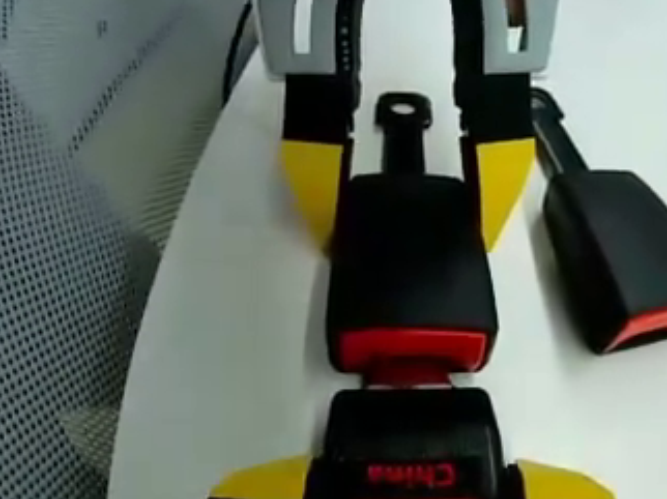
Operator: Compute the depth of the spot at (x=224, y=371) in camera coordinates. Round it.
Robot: The distance from the camera to the spot at (x=224, y=371) is 0.15 m.
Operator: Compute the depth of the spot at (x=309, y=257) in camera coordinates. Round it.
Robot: The distance from the camera to the spot at (x=309, y=257) is 0.18 m.
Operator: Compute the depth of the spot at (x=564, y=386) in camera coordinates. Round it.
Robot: The distance from the camera to the spot at (x=564, y=386) is 0.14 m.
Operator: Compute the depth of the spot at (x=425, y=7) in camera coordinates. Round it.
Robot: The distance from the camera to the spot at (x=425, y=7) is 0.32 m.
